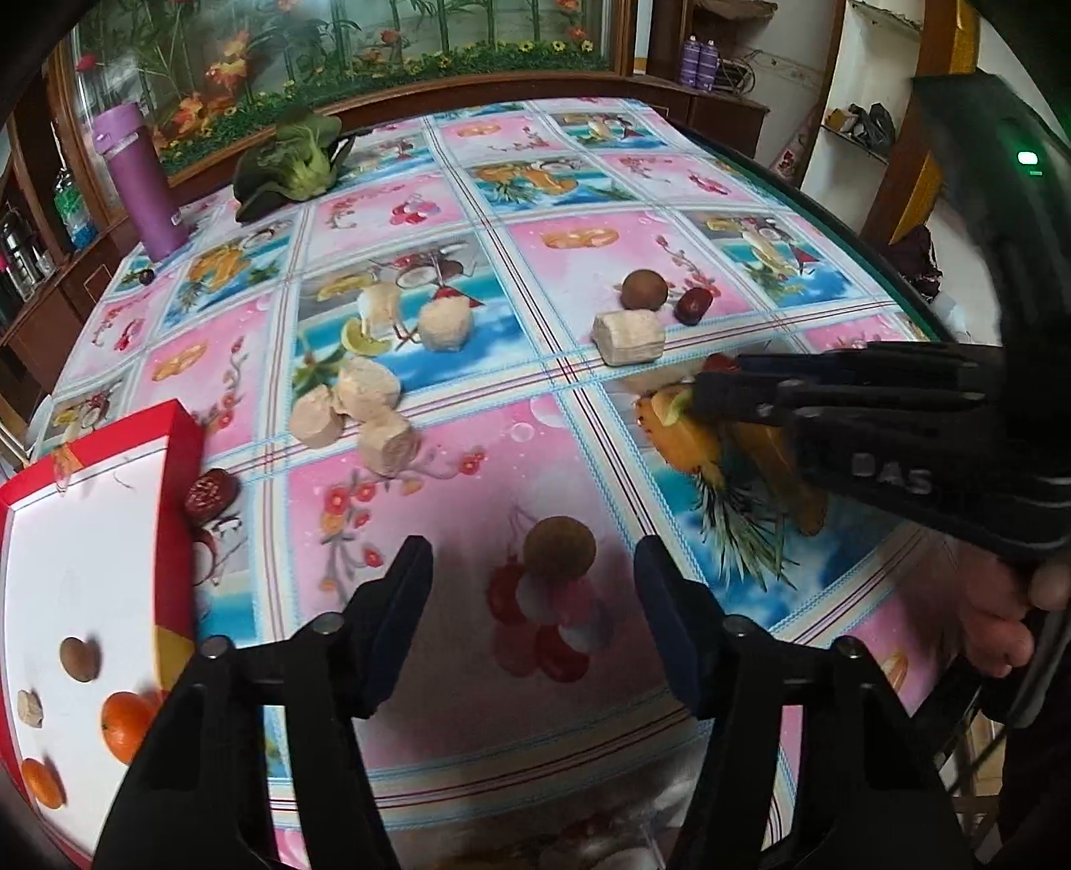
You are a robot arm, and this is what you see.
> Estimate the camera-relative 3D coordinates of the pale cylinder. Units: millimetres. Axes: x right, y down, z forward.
[43, -45, 170]
